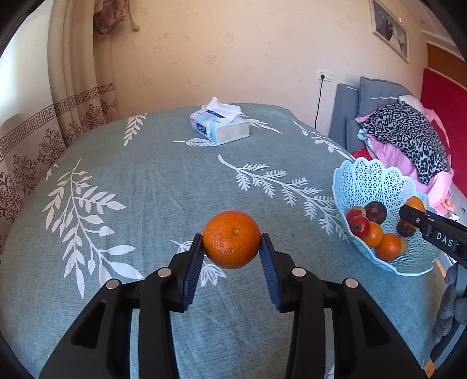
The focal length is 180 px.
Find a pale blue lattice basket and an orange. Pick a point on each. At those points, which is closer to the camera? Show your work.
Pale blue lattice basket: pixel (360, 182), depth ~ 25.1 cm
Orange: pixel (231, 234), depth ~ 10.5 cm
Depths: 10.5 < 25.1
Answer: orange
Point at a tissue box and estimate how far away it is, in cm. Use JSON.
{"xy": [208, 123], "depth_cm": 36.7}
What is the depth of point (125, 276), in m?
0.161
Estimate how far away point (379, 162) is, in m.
0.237
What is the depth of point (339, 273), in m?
0.165
